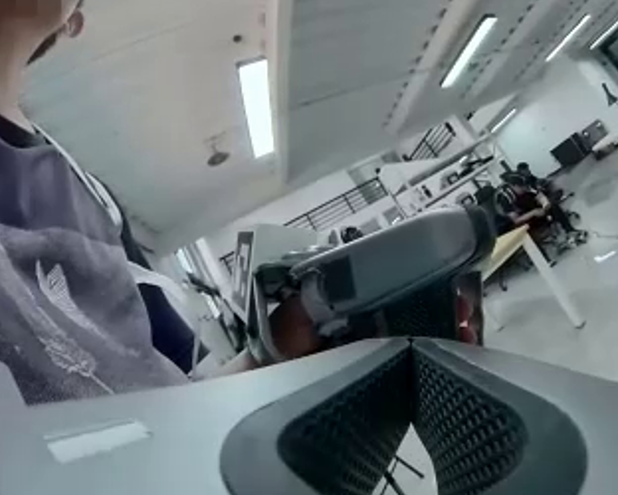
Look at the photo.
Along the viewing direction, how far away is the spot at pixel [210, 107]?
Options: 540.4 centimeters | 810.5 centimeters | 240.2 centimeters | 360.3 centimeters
240.2 centimeters
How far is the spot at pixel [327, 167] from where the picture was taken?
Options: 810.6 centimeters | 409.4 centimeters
409.4 centimeters
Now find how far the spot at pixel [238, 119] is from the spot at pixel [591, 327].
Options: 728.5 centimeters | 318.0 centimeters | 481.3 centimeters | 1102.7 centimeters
318.0 centimeters
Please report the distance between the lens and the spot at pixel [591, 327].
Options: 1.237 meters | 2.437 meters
1.237 meters
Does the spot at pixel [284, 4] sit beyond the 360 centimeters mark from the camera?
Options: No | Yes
No
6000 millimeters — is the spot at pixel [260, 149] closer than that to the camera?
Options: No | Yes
Yes
